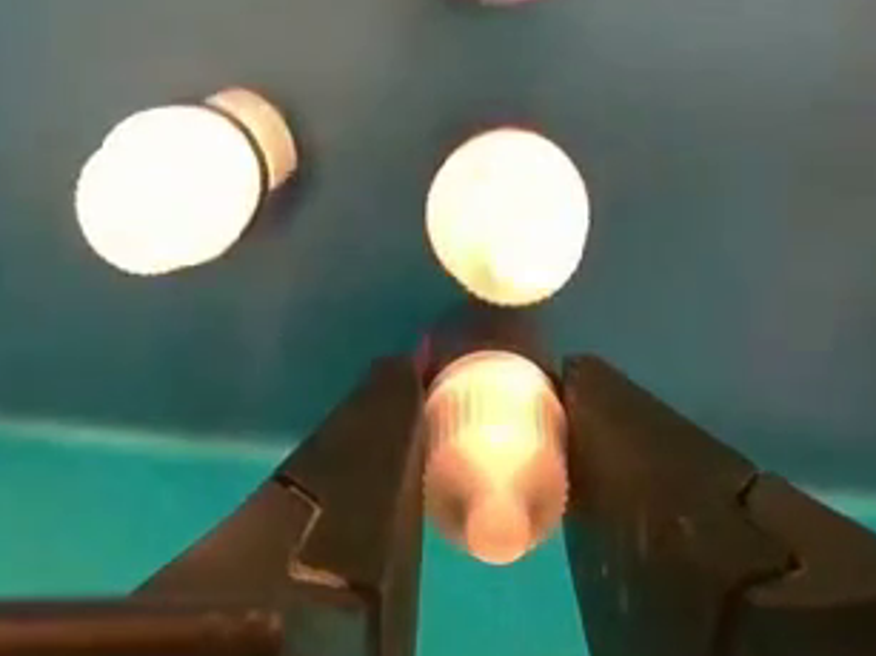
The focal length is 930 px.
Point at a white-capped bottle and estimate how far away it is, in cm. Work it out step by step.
Pixel: (492, 446)
Edge pixels: (495, 352), (495, 563)
Size in pixels = 563 - 352 = 211 px
Actual size: about 2.2 cm
Depth = focal length * actual size / size in pixels = 930 * 2.2 / 211 = 9.7 cm
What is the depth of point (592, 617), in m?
0.091
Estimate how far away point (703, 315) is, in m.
0.138
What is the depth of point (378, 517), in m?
0.068
